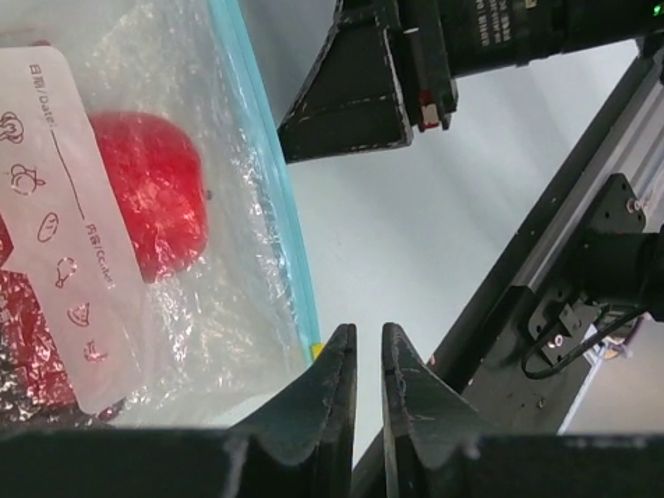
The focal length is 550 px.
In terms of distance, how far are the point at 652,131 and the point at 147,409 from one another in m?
0.554

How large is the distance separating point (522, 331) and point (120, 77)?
1.134 ft

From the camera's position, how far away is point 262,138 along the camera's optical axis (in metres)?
0.335

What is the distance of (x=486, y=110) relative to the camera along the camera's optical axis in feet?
1.432

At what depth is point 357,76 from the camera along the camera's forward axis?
27.2 cm

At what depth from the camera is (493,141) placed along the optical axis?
0.441 m

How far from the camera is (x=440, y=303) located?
0.411 meters

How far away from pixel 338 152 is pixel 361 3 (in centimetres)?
7.4

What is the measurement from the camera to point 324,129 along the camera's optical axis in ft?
0.955

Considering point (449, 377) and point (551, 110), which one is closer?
point (449, 377)

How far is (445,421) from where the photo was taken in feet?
0.263

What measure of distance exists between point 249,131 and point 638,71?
455 mm

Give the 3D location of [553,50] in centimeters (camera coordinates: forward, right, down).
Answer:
(25.8, 10.7, -9.5)

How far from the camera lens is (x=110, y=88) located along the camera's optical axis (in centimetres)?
29.5

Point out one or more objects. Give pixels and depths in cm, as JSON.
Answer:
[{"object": "bag", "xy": [237, 289], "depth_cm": 32.8}]

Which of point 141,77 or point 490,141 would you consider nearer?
point 141,77

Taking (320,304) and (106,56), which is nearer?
(106,56)

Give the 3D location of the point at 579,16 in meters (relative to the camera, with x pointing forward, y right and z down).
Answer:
(0.242, 0.112, -0.106)
